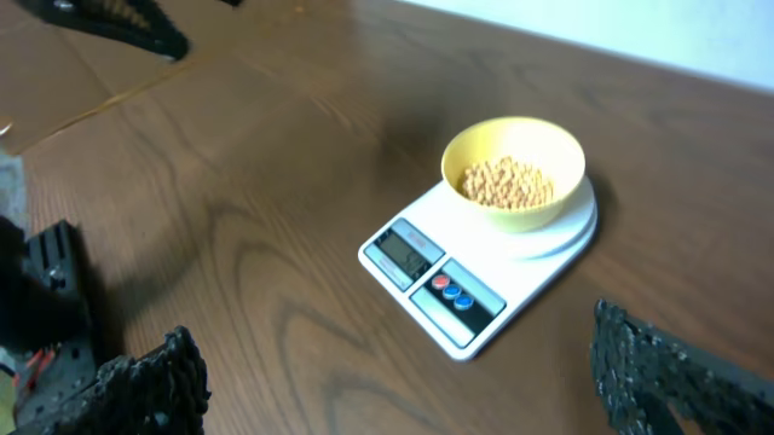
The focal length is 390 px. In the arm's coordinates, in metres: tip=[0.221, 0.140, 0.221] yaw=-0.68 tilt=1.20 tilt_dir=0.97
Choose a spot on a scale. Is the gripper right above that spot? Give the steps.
Scale: pixel (463, 272)
Where the gripper would land: below the image
Error right in the image ≈ 0.033 m
Error up in the image ≈ 0.168 m
Image right, in the arm's axes = (cos(yaw), sin(yaw)) = (cos(-0.68), sin(-0.68)) = (0.778, -0.629)
Image up, in the arm's axes = (-sin(yaw), cos(yaw)) = (0.629, 0.778)
Move = error right · image right + error up · image up = 0.033 · (0.778, -0.629) + 0.168 · (0.629, 0.778) = (0.131, 0.110) m
New position = tip + move = (0.221, 0.140) + (0.131, 0.110) = (0.352, 0.250) m
Distance to move = √(0.131² + 0.110²) = 0.171 m
Lined up (within 0.02 m)? 0.171 ≥ 0.02, so no
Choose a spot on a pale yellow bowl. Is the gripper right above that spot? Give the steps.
Pale yellow bowl: pixel (527, 139)
Where the gripper would land: below the image
Error right in the image ≈ 0.110 m
Error up in the image ≈ 0.276 m
Image right, in the arm's axes = (cos(yaw), sin(yaw)) = (cos(-0.68), sin(-0.68)) = (0.778, -0.629)
Image up, in the arm's axes = (-sin(yaw), cos(yaw)) = (0.629, 0.778)
Move = error right · image right + error up · image up = 0.110 · (0.778, -0.629) + 0.276 · (0.629, 0.778) = (0.259, 0.146) m
New position = tip + move = (0.221, 0.140) + (0.259, 0.146) = (0.480, 0.286) m
Distance to move = √(0.259² + 0.146²) = 0.297 m
Lined up (within 0.02 m)? 0.297 ≥ 0.02, so no
